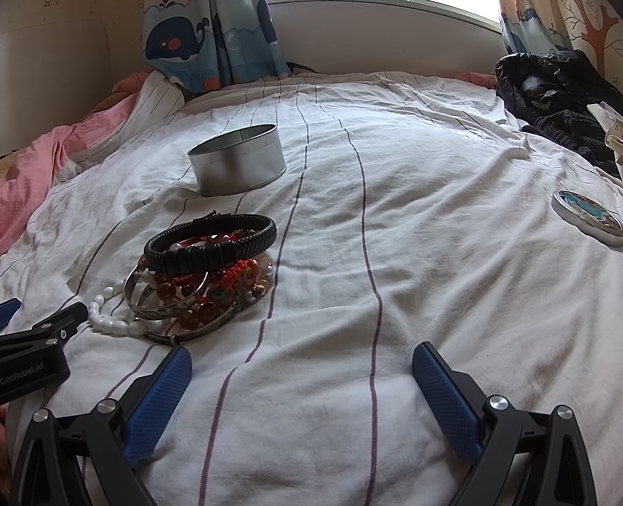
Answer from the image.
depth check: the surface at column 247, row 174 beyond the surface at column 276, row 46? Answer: no
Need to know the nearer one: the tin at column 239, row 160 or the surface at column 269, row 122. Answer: the tin at column 239, row 160
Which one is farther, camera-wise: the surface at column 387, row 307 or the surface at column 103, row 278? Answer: the surface at column 103, row 278
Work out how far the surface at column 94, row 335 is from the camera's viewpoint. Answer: approximately 10.6 cm
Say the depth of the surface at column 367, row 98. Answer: approximately 67.0 cm
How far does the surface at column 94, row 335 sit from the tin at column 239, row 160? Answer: approximately 18.7 cm
